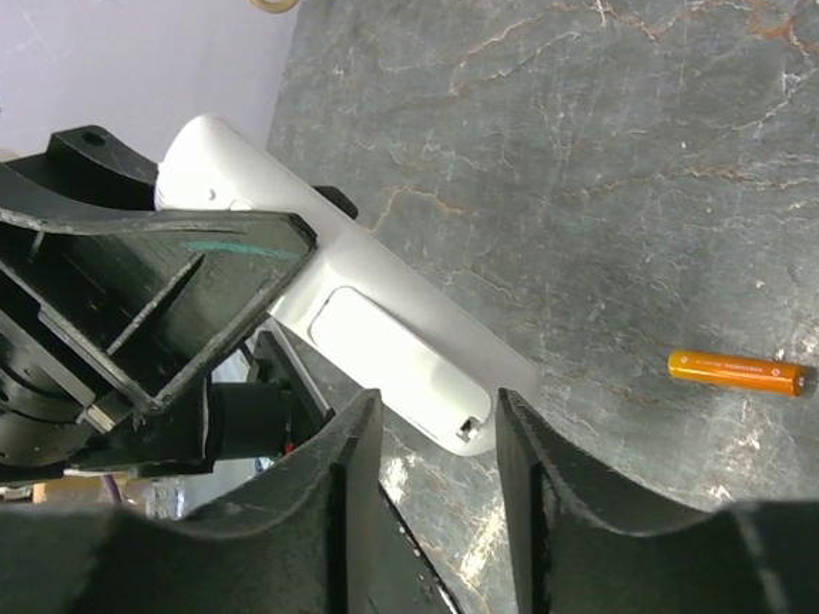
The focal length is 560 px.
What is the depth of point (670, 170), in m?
0.217
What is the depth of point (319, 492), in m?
0.083
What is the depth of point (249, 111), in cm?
61.2
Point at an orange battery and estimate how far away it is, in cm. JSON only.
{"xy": [762, 375], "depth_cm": 17.8}
